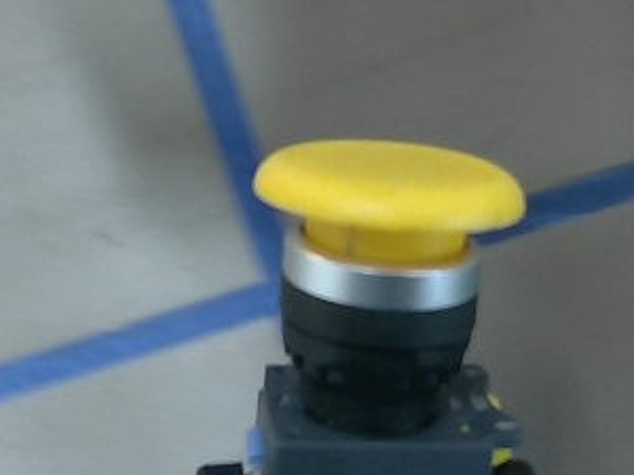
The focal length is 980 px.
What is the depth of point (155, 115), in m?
0.245
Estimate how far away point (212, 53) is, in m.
0.243
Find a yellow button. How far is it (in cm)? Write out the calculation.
Pixel: (402, 203)
Opposite edges: (255, 192), (523, 212)
Size in the image = √((523 − 255)² + (212 − 192)²) = 269 px
Physical size ≈ 3.9 cm
Distance = focal length × physical size / size in the image = 980 × 3.9 / 269 = 14.2 cm
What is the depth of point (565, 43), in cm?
24.6
